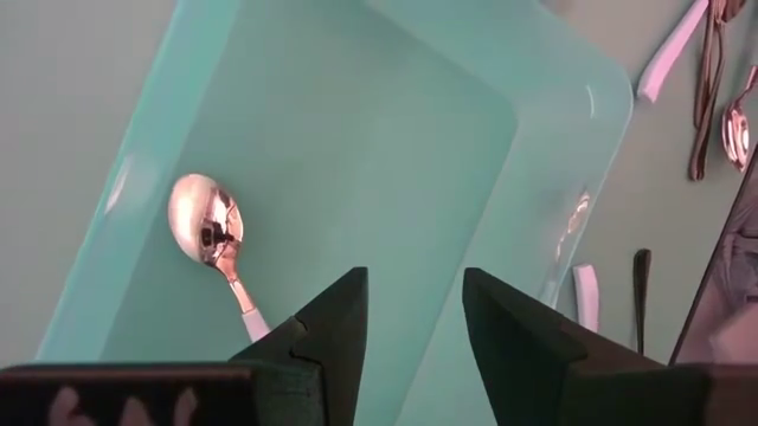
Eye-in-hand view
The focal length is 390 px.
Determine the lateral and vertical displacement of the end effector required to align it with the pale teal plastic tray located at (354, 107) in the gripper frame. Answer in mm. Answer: Left by 25 mm, then up by 41 mm.
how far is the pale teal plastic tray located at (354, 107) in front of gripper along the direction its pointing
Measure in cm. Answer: 10.8 cm.
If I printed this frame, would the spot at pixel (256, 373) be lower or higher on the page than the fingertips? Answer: Lower.
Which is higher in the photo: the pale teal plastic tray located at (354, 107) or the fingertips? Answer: The pale teal plastic tray located at (354, 107).
